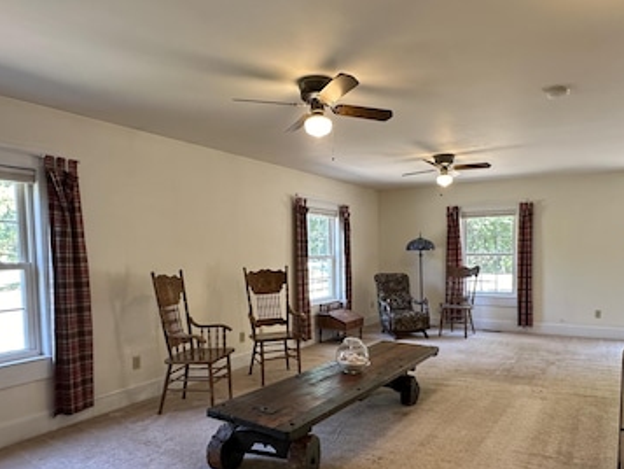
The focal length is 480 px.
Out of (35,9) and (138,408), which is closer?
(35,9)

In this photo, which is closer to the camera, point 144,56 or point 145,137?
point 144,56

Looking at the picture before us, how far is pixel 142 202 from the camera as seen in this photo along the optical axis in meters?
4.34

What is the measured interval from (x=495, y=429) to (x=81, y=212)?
3.40 m

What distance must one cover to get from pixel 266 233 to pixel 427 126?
238cm

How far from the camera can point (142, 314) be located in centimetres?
429

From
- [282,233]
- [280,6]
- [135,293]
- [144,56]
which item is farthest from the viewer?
[282,233]

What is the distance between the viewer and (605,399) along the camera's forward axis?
360cm

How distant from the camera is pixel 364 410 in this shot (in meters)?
3.62

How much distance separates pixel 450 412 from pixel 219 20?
2983 millimetres

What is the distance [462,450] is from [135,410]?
258 cm

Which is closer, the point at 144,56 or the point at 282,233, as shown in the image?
the point at 144,56

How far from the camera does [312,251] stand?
6642 mm

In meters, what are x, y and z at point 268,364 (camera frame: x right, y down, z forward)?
(-0.45, 1.44, 5.21)

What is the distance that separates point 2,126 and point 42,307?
125 cm

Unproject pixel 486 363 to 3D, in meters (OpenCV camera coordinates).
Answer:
(1.92, 1.41, 4.98)

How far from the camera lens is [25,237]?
3.65 m

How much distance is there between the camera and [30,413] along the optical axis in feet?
11.4

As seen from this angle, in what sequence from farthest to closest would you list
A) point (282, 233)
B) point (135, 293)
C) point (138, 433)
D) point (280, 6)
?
point (282, 233) → point (135, 293) → point (138, 433) → point (280, 6)

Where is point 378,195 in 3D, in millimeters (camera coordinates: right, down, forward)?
(1151, -625, 8045)

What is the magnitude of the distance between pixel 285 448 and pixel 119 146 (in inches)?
112

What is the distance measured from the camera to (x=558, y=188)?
652cm

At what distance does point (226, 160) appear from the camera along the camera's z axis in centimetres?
521
